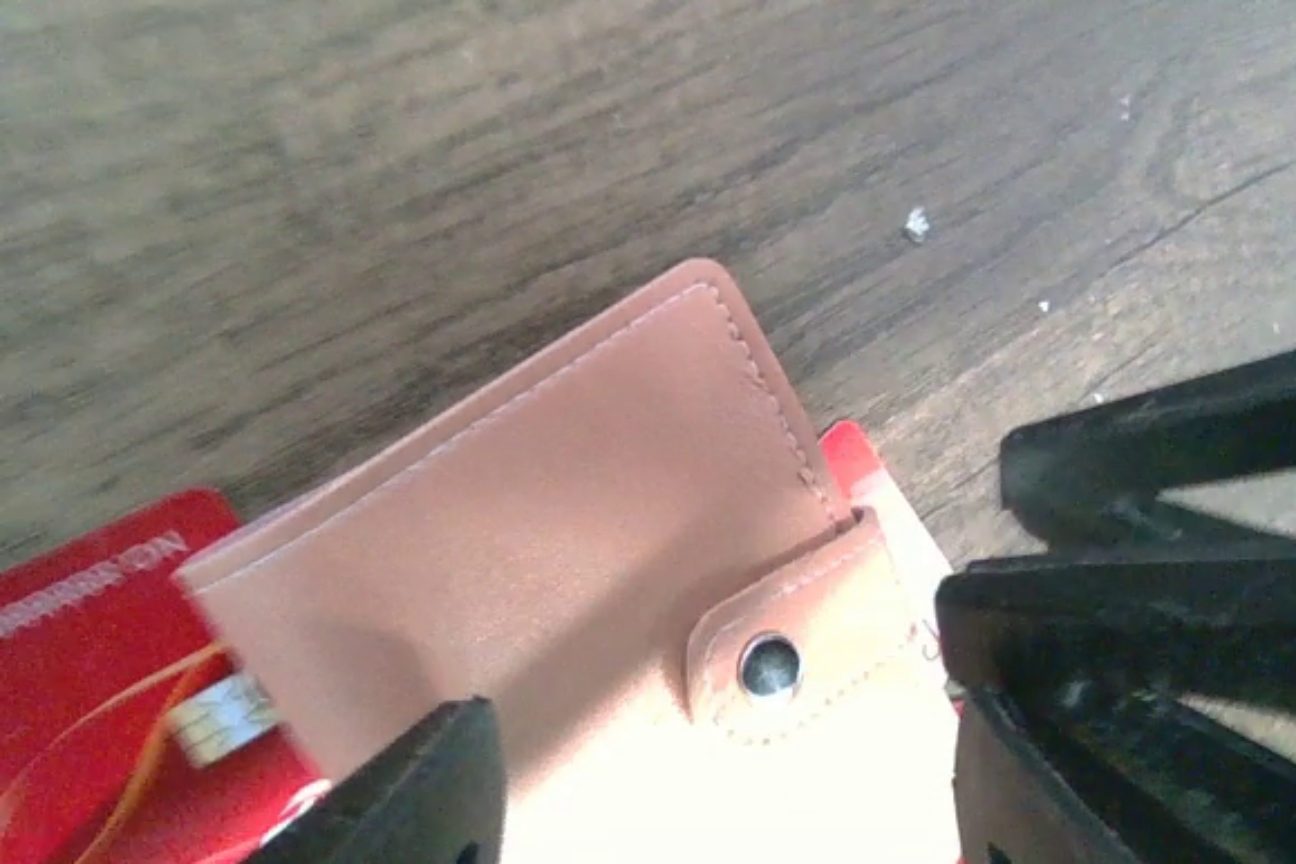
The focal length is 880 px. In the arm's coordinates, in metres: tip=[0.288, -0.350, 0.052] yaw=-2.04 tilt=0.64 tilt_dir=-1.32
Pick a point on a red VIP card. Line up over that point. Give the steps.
Red VIP card: pixel (137, 789)
Where the gripper would land: (633, 680)
Error right in the picture ≈ -0.059 m
Error up in the picture ≈ -0.008 m
Picture right, in the arm's axes = (cos(yaw), sin(yaw)) = (cos(-2.04), sin(-2.04)) = (-0.452, -0.892)
Picture up, in the arm's axes = (-sin(yaw), cos(yaw)) = (0.892, -0.452)
Move = error right × picture right + error up × picture up = -0.059 × (-0.452, -0.892) + (-0.008) × (0.892, -0.452) = (0.020, 0.056) m
Goal = tip + move = (0.288, -0.350) + (0.020, 0.056) = (0.308, -0.294) m
Length of the move = √(0.020² + 0.056²) = 0.059 m
Lined up to begin with (within 0.02 m)? 0.059 ≥ 0.02, so no
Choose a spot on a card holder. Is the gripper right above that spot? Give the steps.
Card holder: pixel (614, 549)
Where the gripper would land: (633, 680)
Error right in the picture ≈ -0.002 m
Error up in the picture ≈ 0.018 m
Picture right, in the arm's axes = (cos(yaw), sin(yaw)) = (cos(-2.04), sin(-2.04)) = (-0.452, -0.892)
Picture up, in the arm's axes = (-sin(yaw), cos(yaw)) = (0.892, -0.452)
Move = error right × picture right + error up × picture up = -0.002 × (-0.452, -0.892) + 0.018 × (0.892, -0.452) = (0.017, -0.006) m
Goal = tip + move = (0.288, -0.350) + (0.017, -0.006) = (0.305, -0.356) m
Length of the move = √(0.017² + (-0.006)²) = 0.018 m
Lined up (within 0.02 m)? 0.018 < 0.02, so yes
